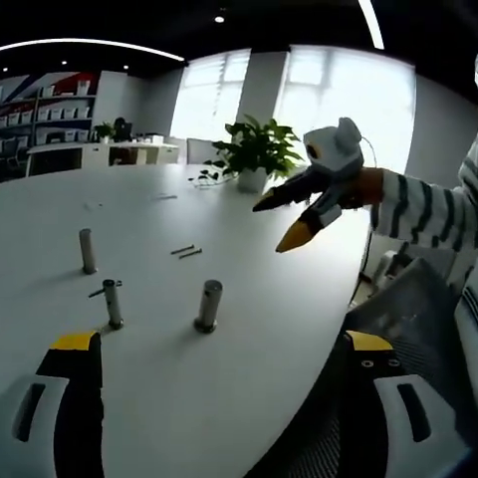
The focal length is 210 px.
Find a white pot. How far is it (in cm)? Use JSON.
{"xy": [252, 181], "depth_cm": 91.4}
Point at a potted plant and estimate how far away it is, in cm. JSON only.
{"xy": [260, 153], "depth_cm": 85.4}
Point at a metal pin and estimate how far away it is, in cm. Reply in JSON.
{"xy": [205, 324], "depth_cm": 22.9}
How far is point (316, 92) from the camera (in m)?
1.904
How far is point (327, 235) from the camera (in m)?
0.636
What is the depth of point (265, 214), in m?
0.678
